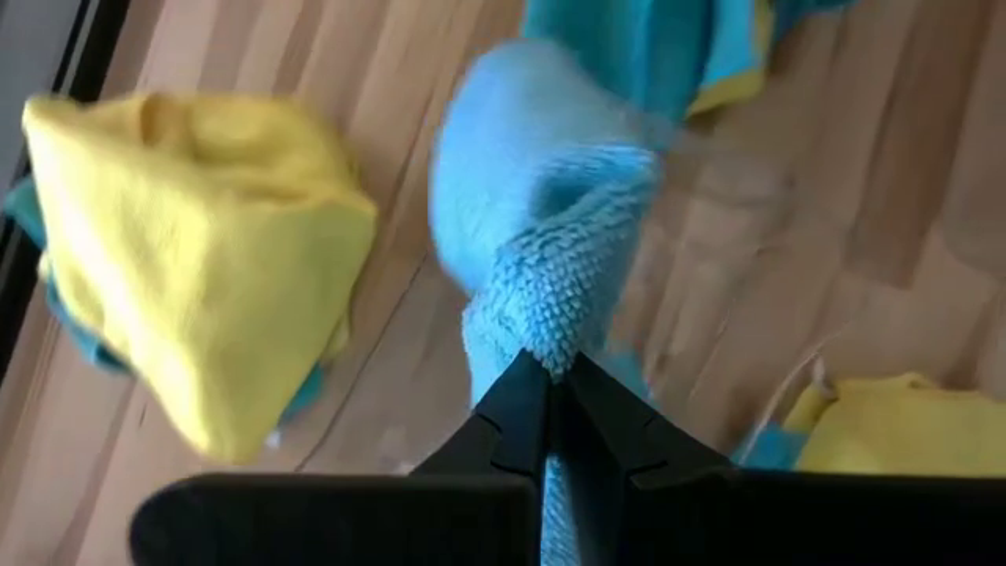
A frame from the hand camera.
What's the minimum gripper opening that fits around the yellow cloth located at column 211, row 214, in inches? About 6.9 in.
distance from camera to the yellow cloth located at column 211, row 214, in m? About 0.240 m.
